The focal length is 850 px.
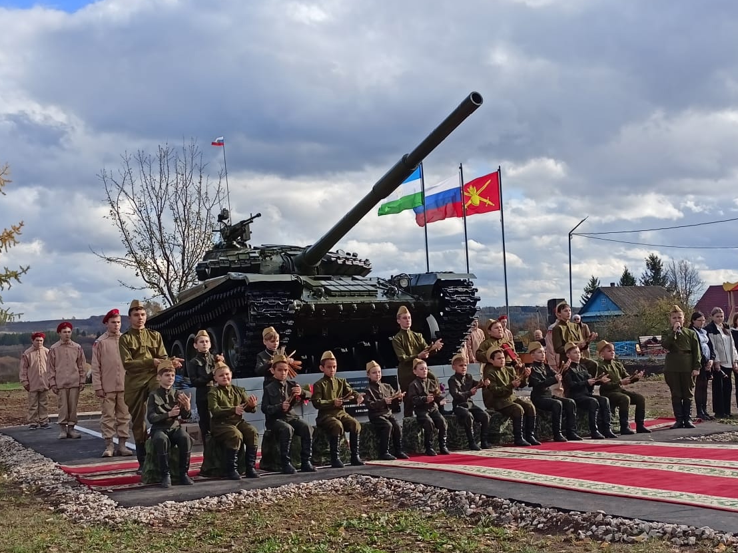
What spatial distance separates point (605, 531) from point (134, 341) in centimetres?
620

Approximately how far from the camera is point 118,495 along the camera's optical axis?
26.1ft

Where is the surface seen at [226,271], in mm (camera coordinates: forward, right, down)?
(15204, -2544, -83)

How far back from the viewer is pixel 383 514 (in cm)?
653

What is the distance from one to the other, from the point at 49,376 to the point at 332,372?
22.0 feet

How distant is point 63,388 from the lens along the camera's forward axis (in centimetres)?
1379

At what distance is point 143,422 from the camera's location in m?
9.80

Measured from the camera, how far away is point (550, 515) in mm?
5862

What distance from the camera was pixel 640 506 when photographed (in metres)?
5.81

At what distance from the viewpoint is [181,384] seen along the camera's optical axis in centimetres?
1271

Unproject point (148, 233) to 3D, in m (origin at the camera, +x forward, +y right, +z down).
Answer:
(24.89, -6.41, -1.26)

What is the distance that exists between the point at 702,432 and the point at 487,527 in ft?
21.6

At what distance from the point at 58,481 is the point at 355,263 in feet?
25.0

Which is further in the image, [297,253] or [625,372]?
[297,253]

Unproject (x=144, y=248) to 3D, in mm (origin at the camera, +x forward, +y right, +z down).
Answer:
(25010, -6581, -818)

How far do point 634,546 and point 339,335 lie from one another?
32.0 feet

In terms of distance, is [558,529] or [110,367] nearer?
[558,529]

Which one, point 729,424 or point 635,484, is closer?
point 635,484

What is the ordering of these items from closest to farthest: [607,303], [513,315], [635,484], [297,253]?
1. [635,484]
2. [297,253]
3. [607,303]
4. [513,315]

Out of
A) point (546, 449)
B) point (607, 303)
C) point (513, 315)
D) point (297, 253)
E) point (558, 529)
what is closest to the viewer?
point (558, 529)

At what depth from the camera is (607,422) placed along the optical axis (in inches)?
451

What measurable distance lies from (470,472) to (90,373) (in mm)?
6809

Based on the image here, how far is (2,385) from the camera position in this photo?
32.8 metres
